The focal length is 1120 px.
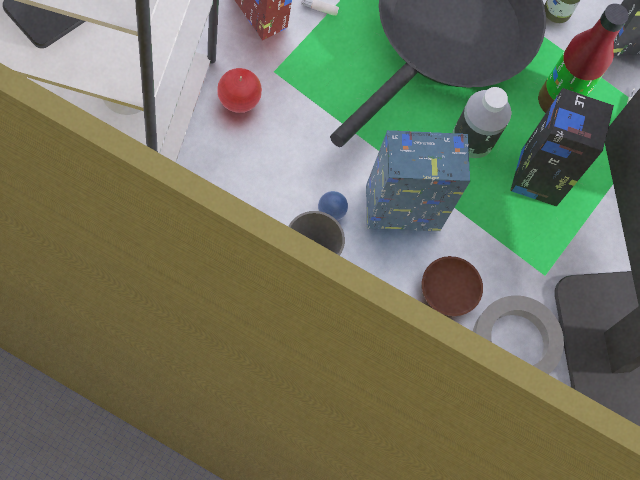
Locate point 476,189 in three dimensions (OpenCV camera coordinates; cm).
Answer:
(21.4, -6.9, 153.5)

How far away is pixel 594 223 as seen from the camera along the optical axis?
5.044ft

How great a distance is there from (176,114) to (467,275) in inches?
17.53

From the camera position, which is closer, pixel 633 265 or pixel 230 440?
pixel 633 265

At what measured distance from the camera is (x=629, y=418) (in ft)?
4.71

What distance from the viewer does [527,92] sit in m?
1.60

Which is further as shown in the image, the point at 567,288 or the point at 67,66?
the point at 567,288

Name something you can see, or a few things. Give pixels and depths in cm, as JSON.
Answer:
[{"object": "ball", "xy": [333, 204], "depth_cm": 146.1}, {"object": "box", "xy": [417, 180], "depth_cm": 134.4}]

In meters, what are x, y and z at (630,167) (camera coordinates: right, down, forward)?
(0.393, -0.092, 1.422)

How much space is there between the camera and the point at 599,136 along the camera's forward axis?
4.509 ft

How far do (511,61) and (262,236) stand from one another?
0.83m

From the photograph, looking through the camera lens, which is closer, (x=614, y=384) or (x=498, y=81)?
(x=614, y=384)

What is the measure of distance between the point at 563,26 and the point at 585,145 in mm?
338

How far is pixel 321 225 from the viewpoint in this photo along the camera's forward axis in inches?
55.10

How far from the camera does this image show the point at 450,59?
1.60 metres

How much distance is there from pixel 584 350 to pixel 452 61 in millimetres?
447

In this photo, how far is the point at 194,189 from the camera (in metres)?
0.88

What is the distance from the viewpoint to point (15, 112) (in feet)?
3.01
